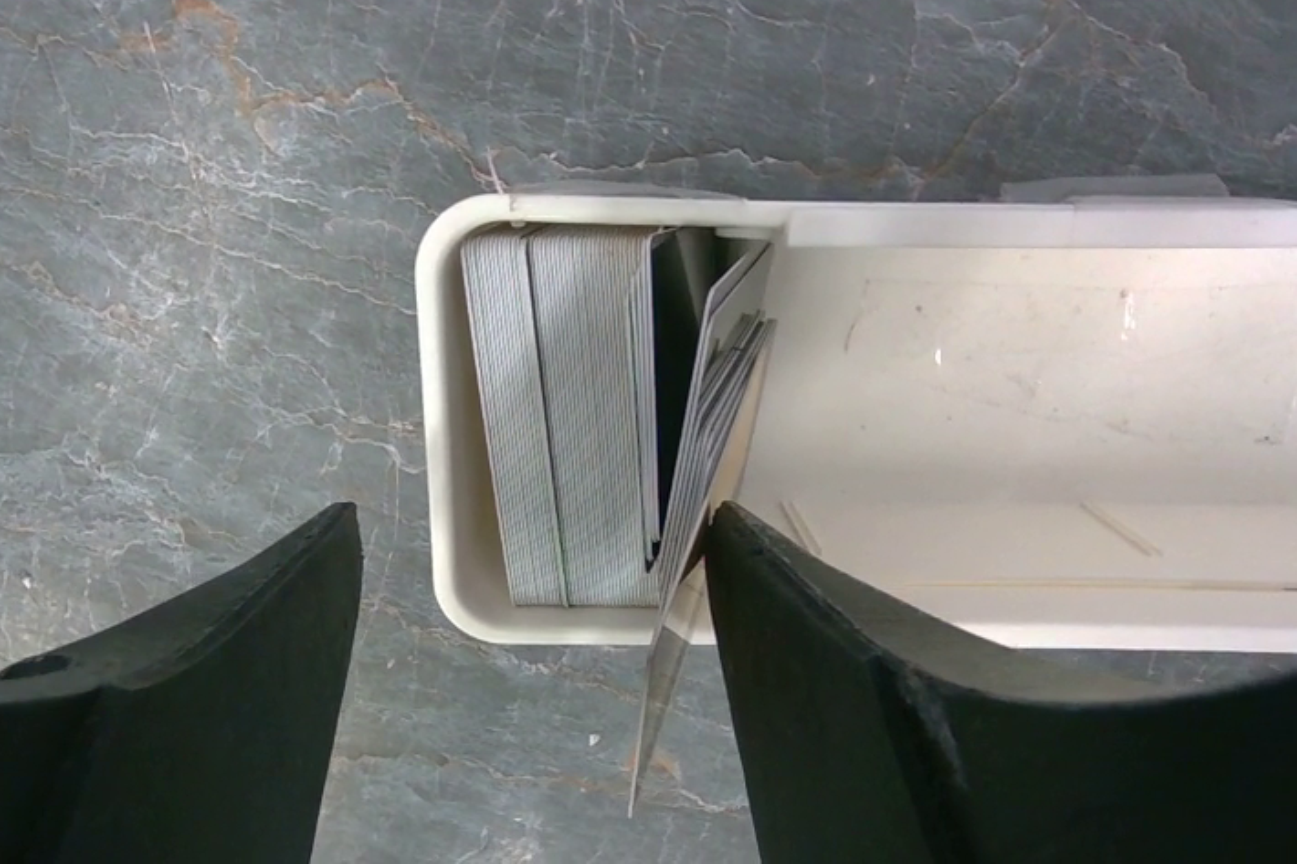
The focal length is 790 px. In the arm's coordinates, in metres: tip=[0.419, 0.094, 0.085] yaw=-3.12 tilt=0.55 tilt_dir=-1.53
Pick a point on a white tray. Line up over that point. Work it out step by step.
White tray: at (1036, 424)
Going straight down, the gripper lands at: (534, 472)
Error right in the image ≈ 0.138 m
Error up in the image ≈ -0.006 m, ignoring height (the point only appears above the landing spot because of the viewpoint)
Image right, in the arm's axes = (cos(yaw), sin(yaw)) = (cos(-3.12), sin(-3.12)) = (-1.000, -0.022)
Image up, in the arm's axes = (-sin(yaw), cos(yaw)) = (0.022, -1.000)
Move = error right × image right + error up × image up = 0.138 × (-1.000, -0.022) + (-0.006) × (0.022, -1.000) = (-0.138, 0.003) m
Target = tip + move = (0.419, 0.094) + (-0.138, 0.003) = (0.281, 0.097) m
Distance to move = √((-0.138)² + 0.003²) = 0.138 m
Already lined up (within 0.02 m)? 0.138 ≥ 0.02, so no
